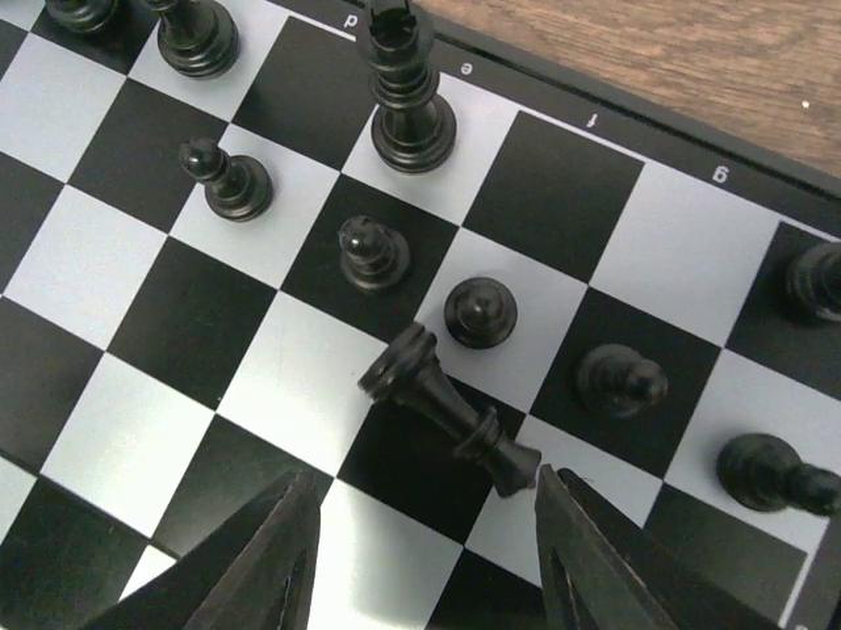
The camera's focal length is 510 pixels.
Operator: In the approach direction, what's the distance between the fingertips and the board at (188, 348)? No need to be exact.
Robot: 3 cm
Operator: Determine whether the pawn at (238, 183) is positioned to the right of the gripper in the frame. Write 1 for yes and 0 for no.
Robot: 0
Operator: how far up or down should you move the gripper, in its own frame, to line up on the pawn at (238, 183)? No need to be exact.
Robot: up: 5 cm
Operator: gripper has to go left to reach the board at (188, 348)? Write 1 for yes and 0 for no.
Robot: 1
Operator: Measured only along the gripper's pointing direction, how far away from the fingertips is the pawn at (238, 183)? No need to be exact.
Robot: 4 cm
